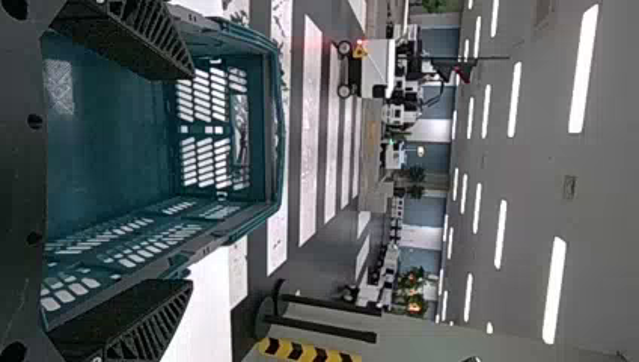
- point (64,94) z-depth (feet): 1.0
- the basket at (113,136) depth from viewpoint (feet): 1.2
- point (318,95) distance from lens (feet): 11.8
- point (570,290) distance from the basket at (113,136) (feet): 13.9
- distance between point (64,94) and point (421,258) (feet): 48.6
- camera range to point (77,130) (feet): 1.0
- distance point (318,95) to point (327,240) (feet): 6.4
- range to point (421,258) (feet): 45.8
